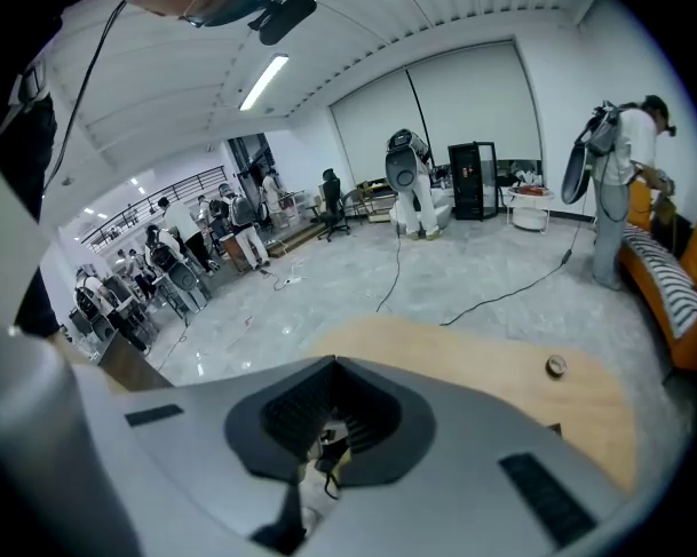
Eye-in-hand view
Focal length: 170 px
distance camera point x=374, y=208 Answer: The camera is 314.7 cm from point x=374, y=208.
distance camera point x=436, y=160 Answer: The camera is 232.4 cm from point x=436, y=160.
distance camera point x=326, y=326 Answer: The camera is 126.8 cm from point x=326, y=326.
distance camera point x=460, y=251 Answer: The camera is 156.4 cm from point x=460, y=251.
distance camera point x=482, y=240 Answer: The camera is 158.9 cm from point x=482, y=240.
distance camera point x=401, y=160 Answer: The camera is 145.1 cm from point x=401, y=160.
